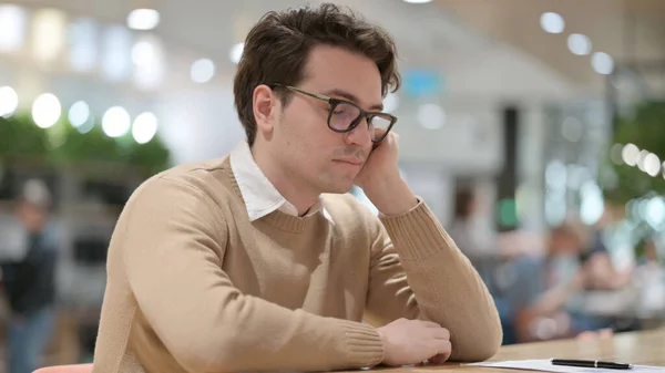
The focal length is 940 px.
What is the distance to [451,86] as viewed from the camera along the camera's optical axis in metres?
13.1

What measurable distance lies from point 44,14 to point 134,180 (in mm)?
1918

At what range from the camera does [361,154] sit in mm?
1774

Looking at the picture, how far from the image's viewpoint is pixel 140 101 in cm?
1081

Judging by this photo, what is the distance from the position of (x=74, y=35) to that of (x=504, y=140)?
7223mm

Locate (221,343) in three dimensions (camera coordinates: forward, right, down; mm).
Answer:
(1401, -165, 234)

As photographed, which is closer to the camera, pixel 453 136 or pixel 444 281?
pixel 444 281

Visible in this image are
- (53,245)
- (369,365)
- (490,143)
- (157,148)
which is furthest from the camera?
(490,143)

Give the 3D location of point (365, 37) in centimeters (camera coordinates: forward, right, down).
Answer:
(180, 6, -29)

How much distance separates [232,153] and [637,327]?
5.59 metres

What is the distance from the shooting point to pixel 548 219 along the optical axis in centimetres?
1332

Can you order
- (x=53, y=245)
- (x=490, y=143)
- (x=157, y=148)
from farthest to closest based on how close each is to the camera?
(x=490, y=143) > (x=157, y=148) > (x=53, y=245)

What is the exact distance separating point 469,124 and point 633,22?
217 inches

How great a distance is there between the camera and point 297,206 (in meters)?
1.82

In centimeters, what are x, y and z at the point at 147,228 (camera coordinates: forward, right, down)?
(157, -31, 7)

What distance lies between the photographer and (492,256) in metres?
12.1

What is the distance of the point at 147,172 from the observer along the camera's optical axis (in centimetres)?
898

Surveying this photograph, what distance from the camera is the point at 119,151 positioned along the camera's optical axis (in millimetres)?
8797

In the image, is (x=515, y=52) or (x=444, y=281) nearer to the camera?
(x=444, y=281)

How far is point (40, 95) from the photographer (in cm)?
930

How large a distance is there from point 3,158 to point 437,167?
26.4 ft

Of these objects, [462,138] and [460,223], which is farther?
[462,138]

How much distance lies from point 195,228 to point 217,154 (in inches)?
443
